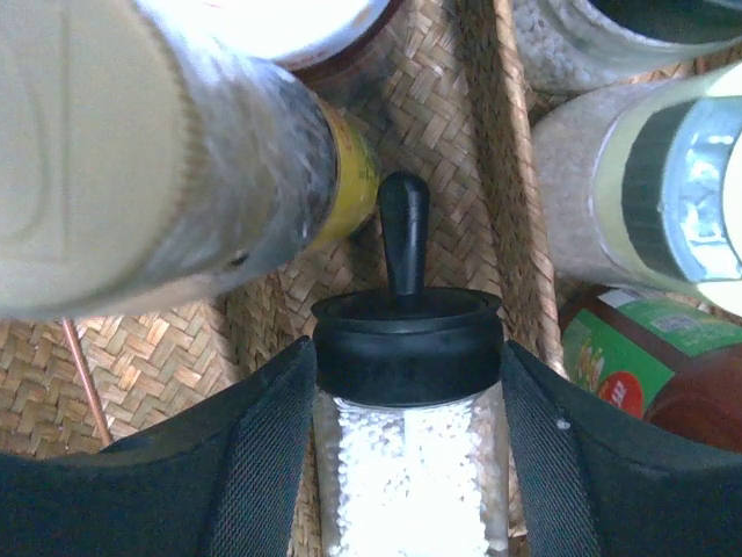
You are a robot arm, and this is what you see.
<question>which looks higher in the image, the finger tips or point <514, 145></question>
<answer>point <514, 145></answer>
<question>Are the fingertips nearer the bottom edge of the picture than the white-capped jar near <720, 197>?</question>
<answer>yes</answer>
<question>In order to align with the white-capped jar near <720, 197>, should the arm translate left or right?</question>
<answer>right</answer>
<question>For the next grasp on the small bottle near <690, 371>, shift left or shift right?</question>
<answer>right</answer>
